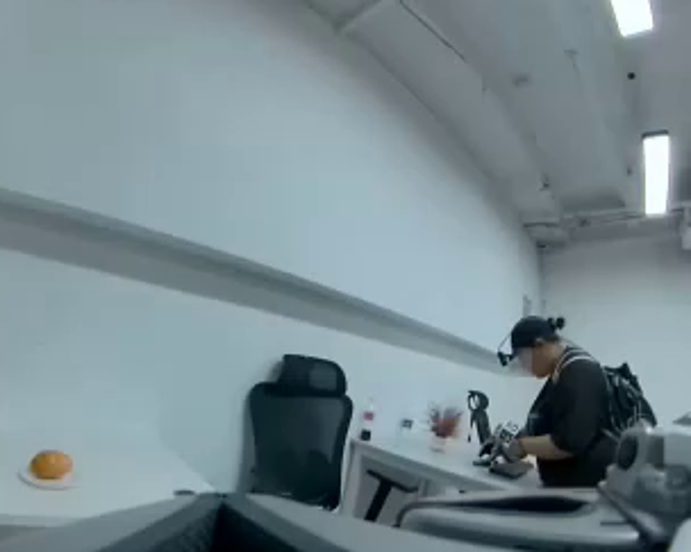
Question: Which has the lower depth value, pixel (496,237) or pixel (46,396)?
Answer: Pixel (46,396), by the look of it.

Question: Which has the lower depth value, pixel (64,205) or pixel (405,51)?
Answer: Pixel (64,205), by the look of it.

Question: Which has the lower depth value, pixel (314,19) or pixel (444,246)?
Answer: Pixel (314,19), by the look of it.

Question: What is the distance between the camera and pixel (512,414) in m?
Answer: Maybe 4.12 metres.

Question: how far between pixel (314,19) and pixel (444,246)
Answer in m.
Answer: I get 1.62 metres.

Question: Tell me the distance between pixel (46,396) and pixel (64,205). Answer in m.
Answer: 0.62 metres or so.

